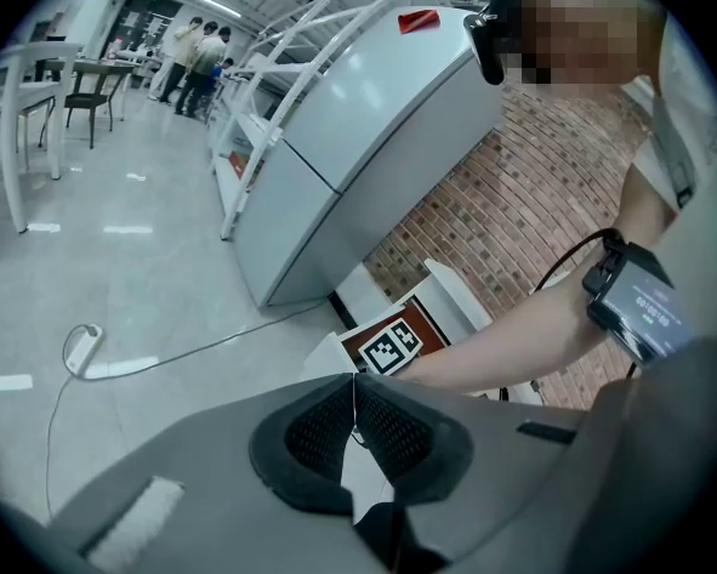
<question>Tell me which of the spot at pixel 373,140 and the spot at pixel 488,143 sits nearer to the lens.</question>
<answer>the spot at pixel 373,140</answer>
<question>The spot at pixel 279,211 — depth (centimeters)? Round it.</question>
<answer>approx. 67 cm</answer>
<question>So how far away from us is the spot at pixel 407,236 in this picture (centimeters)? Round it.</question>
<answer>approx. 103 cm</answer>
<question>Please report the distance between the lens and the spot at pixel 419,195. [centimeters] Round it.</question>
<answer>approx. 86 cm</answer>
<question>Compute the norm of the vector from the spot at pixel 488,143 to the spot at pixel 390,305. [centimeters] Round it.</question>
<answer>approx. 109 cm</answer>
